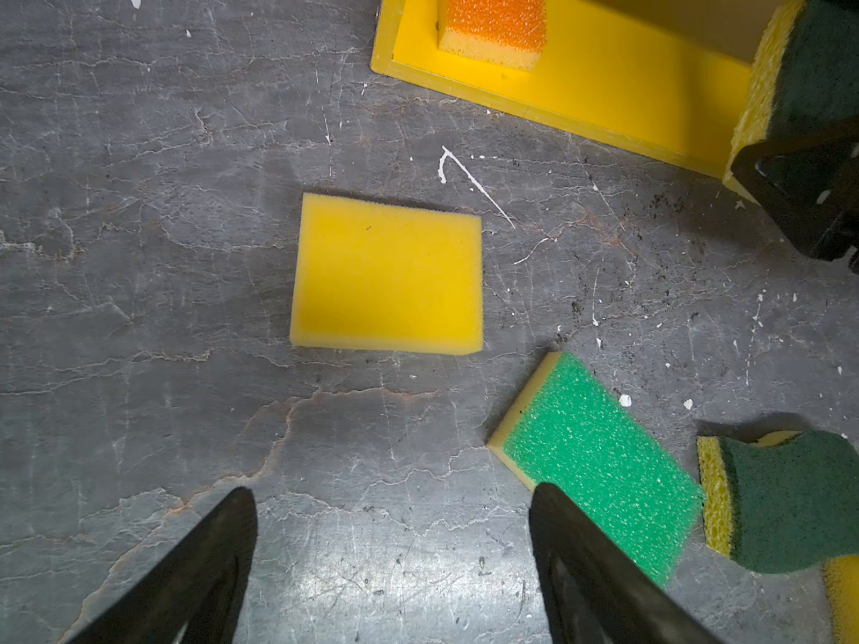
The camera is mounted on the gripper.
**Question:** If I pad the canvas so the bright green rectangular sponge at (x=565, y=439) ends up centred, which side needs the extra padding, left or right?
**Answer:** Right

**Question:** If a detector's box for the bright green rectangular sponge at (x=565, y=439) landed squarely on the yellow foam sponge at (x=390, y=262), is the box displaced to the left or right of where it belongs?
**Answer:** Left

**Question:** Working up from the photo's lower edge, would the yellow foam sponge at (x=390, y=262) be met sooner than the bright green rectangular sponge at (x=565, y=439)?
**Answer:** No

